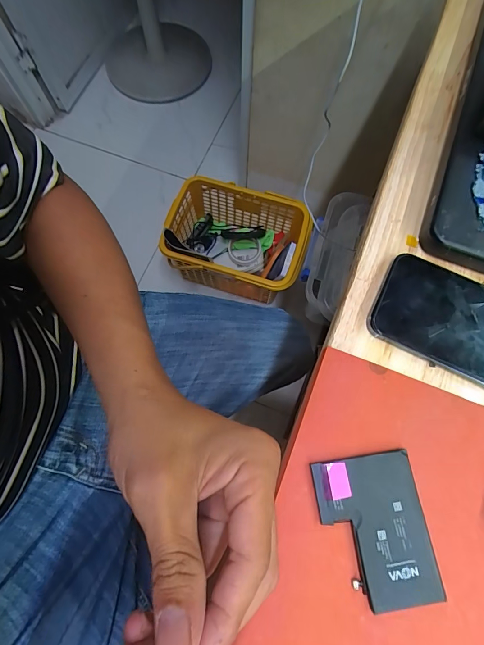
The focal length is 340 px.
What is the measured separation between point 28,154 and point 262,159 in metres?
0.97

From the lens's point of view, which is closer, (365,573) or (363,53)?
(365,573)

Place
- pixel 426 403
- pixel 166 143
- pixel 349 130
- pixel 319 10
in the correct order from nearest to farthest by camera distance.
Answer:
pixel 426 403, pixel 319 10, pixel 349 130, pixel 166 143

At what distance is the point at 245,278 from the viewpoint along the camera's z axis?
841 mm

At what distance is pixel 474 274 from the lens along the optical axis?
28.2 centimetres

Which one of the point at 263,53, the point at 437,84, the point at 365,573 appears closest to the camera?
the point at 365,573

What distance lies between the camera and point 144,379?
0.634 feet

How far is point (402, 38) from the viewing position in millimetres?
529

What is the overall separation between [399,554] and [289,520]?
7.1 centimetres

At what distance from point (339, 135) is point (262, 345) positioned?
0.52 m

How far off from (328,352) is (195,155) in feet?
3.94

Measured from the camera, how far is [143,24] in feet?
3.67

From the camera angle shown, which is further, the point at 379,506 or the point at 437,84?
the point at 437,84

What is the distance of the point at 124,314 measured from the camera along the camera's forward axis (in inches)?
8.87

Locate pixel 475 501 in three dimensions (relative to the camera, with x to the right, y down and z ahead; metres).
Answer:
(0.156, 0.120, 0.229)

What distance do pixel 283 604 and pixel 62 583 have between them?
10.70 inches

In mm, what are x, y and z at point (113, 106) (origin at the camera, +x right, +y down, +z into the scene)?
(-442, -742, 1182)

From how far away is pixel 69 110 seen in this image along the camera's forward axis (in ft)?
3.73

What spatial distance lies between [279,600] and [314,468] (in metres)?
0.08

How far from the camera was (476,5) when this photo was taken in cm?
35.3

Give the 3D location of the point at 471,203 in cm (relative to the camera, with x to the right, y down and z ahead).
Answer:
(18.4, -9.5, 27.6)

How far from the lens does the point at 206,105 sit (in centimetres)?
110.0

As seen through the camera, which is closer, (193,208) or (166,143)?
(193,208)
